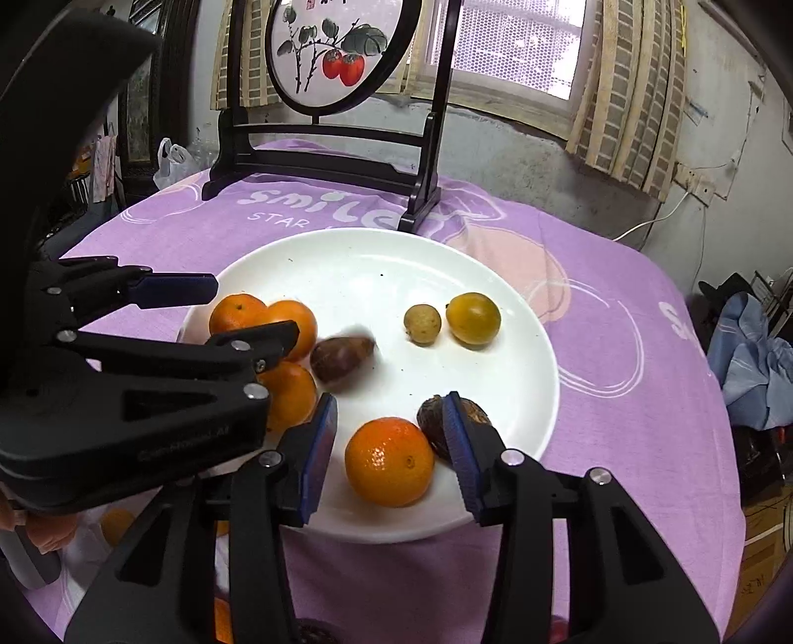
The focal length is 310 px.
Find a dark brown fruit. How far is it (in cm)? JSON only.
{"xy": [337, 358], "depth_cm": 16.5}
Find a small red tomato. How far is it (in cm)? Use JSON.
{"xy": [351, 72], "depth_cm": 26.9}
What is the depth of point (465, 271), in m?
0.264
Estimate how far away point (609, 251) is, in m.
0.367
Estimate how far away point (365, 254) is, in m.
0.279
